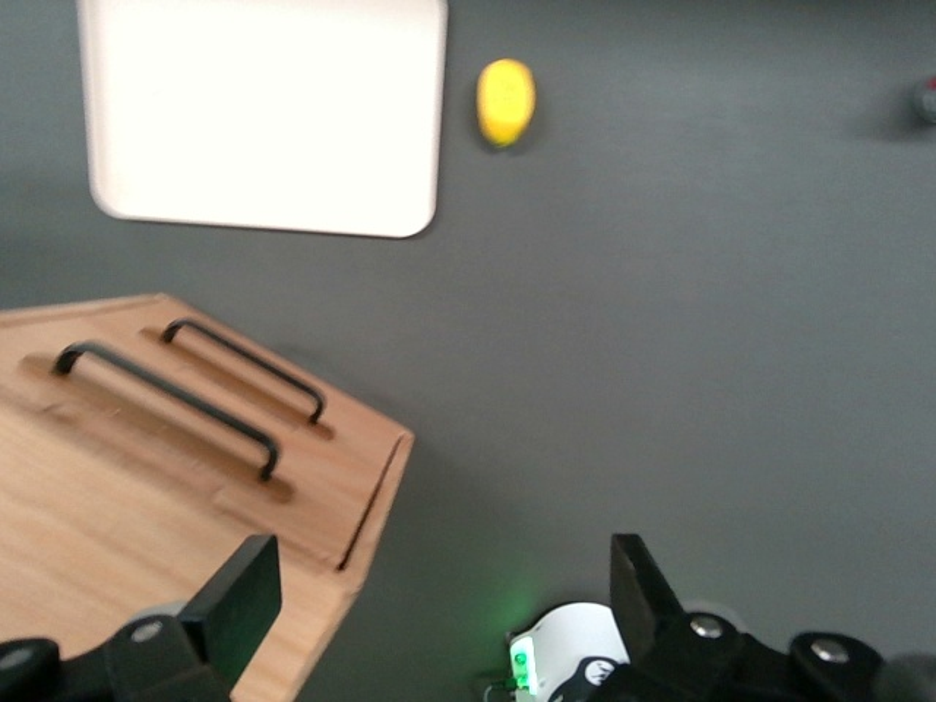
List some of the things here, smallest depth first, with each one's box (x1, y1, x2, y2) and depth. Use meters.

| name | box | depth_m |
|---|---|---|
| yellow lemon | [477, 58, 535, 148] | 0.577 |
| white tray | [78, 0, 448, 237] | 0.616 |

